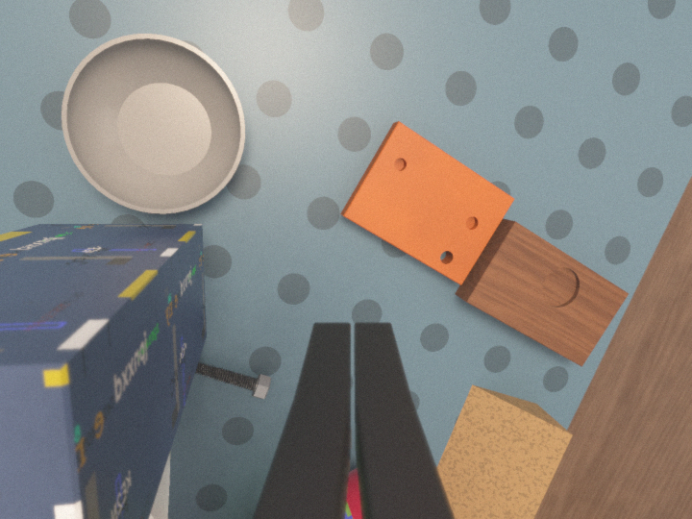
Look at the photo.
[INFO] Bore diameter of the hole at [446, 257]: 8 mm
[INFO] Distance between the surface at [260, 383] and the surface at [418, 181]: 144 mm
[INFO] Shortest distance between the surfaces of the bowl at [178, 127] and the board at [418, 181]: 61 mm
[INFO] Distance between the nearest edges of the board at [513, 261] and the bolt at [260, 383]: 120 mm
